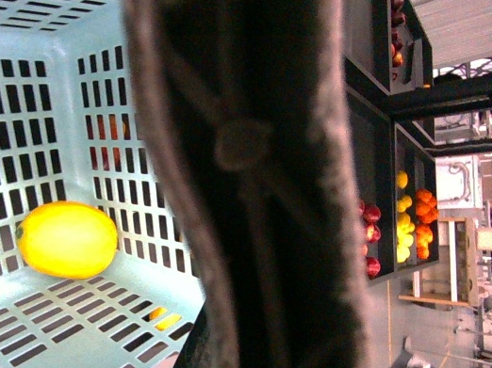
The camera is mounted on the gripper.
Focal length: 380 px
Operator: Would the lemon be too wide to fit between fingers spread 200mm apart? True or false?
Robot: false
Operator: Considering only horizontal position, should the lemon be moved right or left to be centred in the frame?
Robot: right
